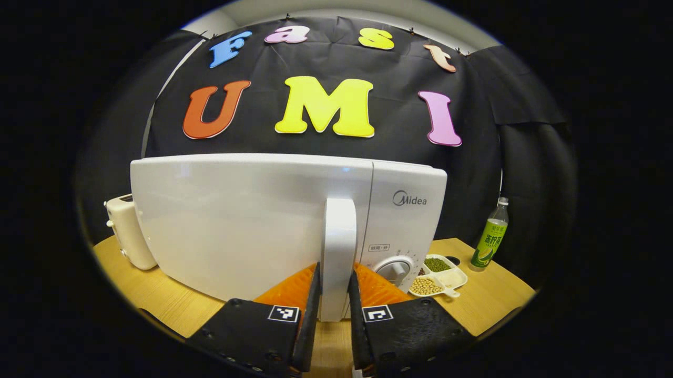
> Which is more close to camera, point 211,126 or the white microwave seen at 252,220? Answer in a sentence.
Between point 211,126 and the white microwave seen at 252,220, the lens is nearest to the white microwave seen at 252,220.
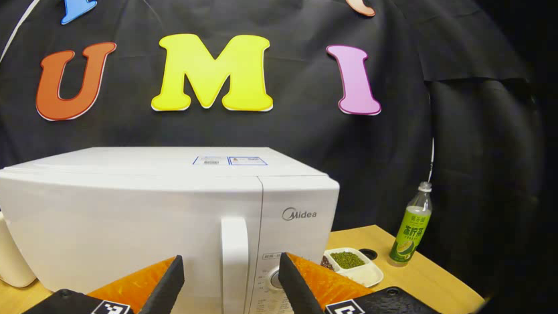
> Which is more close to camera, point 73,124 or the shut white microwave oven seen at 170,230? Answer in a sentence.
Between point 73,124 and the shut white microwave oven seen at 170,230, the lens is nearest to the shut white microwave oven seen at 170,230.
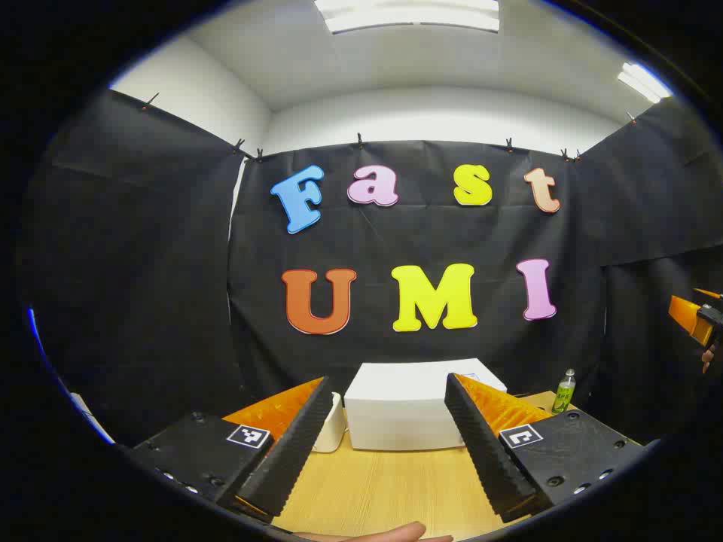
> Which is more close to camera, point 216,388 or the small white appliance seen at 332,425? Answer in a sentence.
Between point 216,388 and the small white appliance seen at 332,425, the lens is nearest to the small white appliance seen at 332,425.
